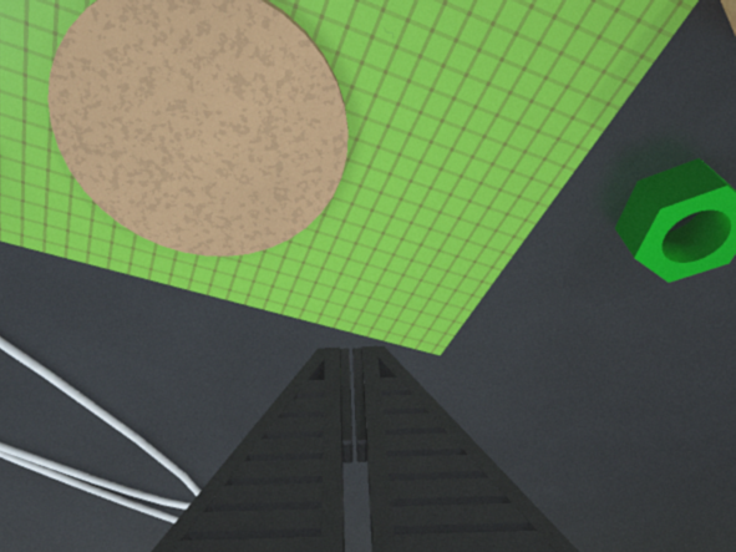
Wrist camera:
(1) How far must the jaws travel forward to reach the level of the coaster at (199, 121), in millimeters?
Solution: 110 mm.
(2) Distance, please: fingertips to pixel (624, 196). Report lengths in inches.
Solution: 6.5 in.
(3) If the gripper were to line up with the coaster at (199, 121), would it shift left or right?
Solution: Left.
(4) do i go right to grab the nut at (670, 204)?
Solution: Yes.
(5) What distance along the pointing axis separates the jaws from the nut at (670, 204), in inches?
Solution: 3.8 in.
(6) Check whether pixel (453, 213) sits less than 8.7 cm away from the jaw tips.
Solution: No.
